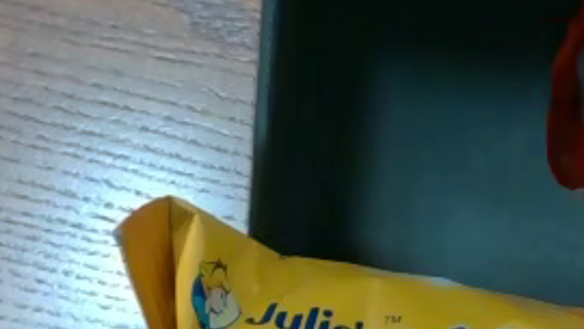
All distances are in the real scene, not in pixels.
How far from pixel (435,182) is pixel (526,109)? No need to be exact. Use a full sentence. The estimated distance from pixel (435,182) to pixel (526,109) is 28 millimetres.
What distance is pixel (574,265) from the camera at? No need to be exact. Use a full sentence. Pixel (574,265) lies at roughly 167 millimetres from the camera.
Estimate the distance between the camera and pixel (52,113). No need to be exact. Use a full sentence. Measured from the camera, pixel (52,113) is 180 millimetres away.
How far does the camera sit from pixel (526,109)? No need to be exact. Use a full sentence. In this image, the depth of pixel (526,109) is roughly 160 millimetres.
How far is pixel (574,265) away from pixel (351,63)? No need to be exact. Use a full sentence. From pixel (574,265) to pixel (351,63) it is 74 millimetres.
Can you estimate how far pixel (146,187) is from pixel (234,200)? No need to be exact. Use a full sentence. The Euclidean distance from pixel (234,200) to pixel (146,187) measures 22 millimetres.
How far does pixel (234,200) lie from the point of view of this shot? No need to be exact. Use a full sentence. The camera sees pixel (234,200) at a depth of 178 millimetres.
